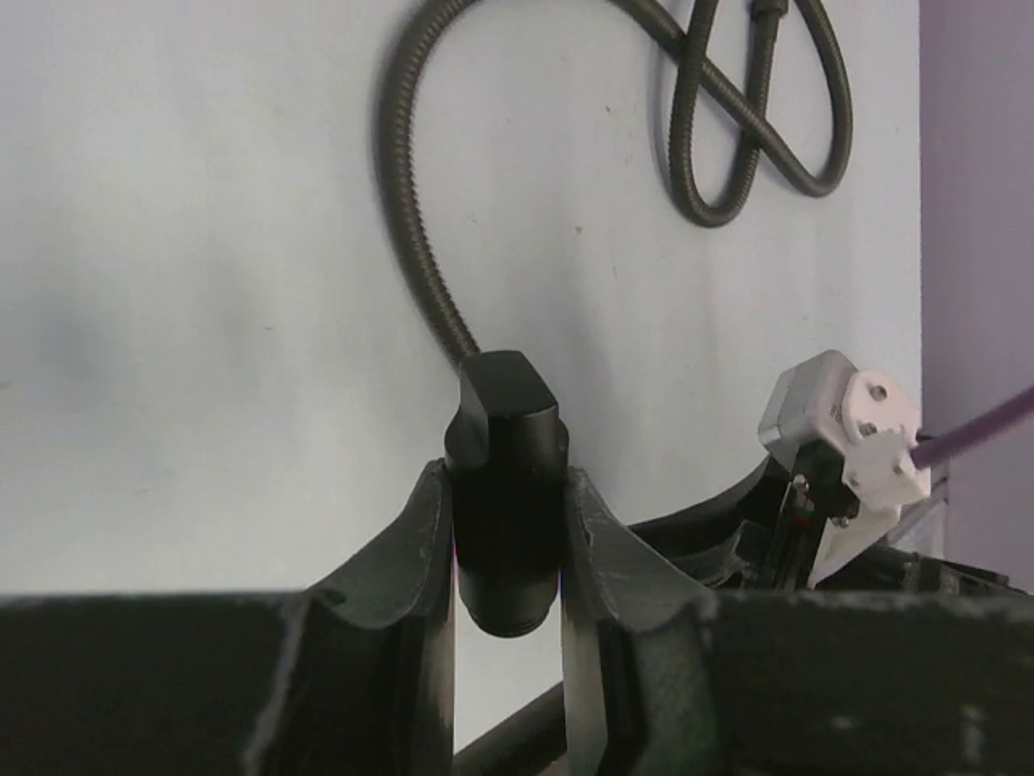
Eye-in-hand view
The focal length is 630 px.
### How long is the small black T-shaped fitting @ (508, 435) physically?
approx. 2.4 inches

### The long dark hose @ (687, 47) and the small black T-shaped fitting @ (508, 435): which is further from the camera?
the long dark hose

### Let me know whether the small black T-shaped fitting @ (508, 435) exceeds 1.6 inches in width. Answer yes or no.
no

